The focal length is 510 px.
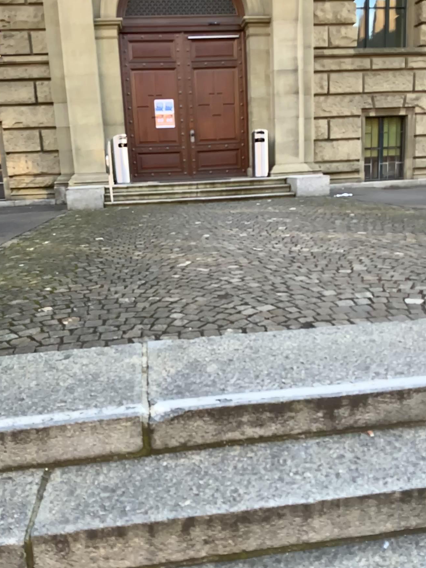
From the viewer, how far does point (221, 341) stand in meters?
2.35

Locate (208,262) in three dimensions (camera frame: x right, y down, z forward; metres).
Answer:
(-0.03, -0.17, 4.09)

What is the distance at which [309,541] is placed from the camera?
1485 mm

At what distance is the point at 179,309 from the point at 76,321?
0.56m

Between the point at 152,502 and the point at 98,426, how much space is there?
0.34 m

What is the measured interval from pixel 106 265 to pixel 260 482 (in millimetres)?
2949

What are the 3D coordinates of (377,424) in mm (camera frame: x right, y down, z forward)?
(573, 488, 1798)

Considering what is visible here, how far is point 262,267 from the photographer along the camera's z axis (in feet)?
12.6

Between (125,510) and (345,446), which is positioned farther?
(345,446)

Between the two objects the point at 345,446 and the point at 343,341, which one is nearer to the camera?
the point at 345,446

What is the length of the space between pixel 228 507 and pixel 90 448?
20.2 inches

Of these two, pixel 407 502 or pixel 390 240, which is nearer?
pixel 407 502

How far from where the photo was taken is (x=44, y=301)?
3.19m

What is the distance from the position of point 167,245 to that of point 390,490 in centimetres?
363

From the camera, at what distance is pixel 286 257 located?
410 centimetres

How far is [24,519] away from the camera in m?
1.43

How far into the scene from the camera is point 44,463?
5.47 feet

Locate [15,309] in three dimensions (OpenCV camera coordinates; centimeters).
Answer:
(-118, 15, 306)

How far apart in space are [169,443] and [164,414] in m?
0.10

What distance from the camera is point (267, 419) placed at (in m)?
1.77

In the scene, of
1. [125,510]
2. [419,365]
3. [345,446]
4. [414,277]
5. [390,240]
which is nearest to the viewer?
[125,510]

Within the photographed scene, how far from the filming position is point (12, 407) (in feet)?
5.88

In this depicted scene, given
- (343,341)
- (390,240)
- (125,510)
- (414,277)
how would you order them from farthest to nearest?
(390,240) > (414,277) > (343,341) > (125,510)
